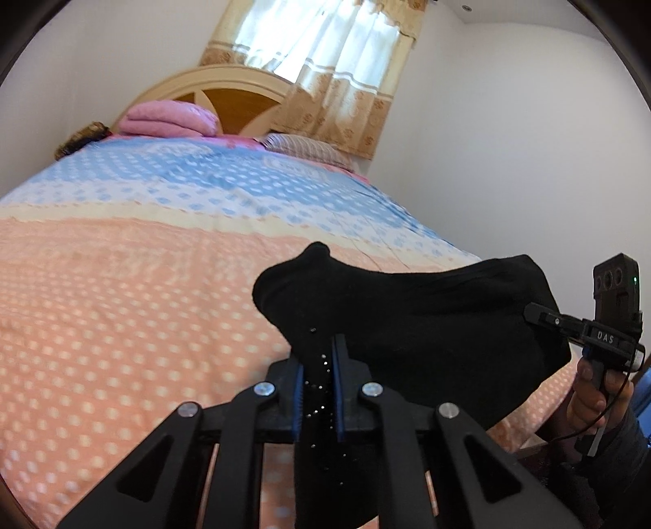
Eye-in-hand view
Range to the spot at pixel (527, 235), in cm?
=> Approximately 108.0cm.
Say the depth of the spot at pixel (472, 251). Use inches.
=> Estimated at 58.4in.
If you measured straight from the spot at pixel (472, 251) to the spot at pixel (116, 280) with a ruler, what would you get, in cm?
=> Roughly 182.5cm.
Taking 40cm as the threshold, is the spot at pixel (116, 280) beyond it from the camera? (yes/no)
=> no
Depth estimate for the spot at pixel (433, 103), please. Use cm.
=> About 168.7cm from the camera.
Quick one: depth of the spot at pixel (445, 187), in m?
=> Its depth is about 1.680m.
